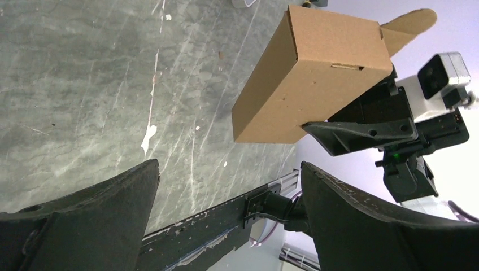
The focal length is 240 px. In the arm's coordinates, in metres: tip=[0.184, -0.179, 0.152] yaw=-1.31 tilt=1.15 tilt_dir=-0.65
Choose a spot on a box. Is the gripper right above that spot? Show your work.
Box: at (325, 60)
Spot straight below the gripper: (93, 132)
Error right in the picture ≈ 0.083 m
Error up in the picture ≈ 0.062 m
Picture right, in the arm's axes = (cos(yaw), sin(yaw)) = (cos(-1.31), sin(-1.31)) = (0.258, -0.966)
Picture up, in the arm's axes = (-sin(yaw), cos(yaw)) = (0.966, 0.258)
Move = error right × picture right + error up × picture up = 0.083 × (0.258, -0.966) + 0.062 × (0.966, 0.258) = (0.081, -0.064) m
Target = tip + move = (0.184, -0.179) + (0.081, -0.064) = (0.265, -0.243) m
Distance to move = √(0.081² + (-0.064)²) = 0.103 m
Lined up (within 0.02 m)? 0.103 ≥ 0.02, so no
